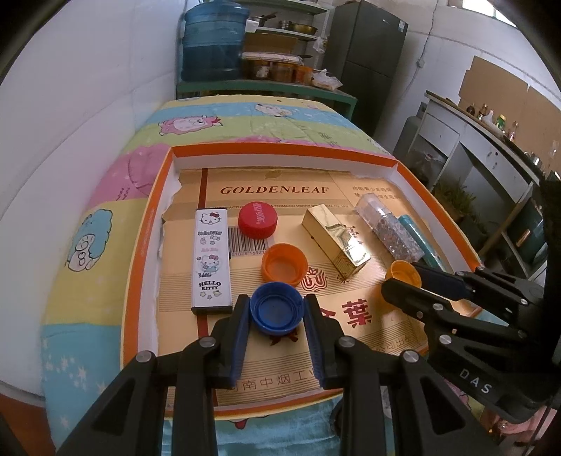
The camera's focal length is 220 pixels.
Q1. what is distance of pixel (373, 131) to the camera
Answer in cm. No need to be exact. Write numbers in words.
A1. One hundred ninety-one centimetres

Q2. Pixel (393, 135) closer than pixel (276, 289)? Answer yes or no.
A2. No

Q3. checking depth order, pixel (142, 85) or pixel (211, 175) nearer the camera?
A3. Pixel (211, 175)

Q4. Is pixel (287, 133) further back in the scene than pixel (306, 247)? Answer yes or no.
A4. Yes

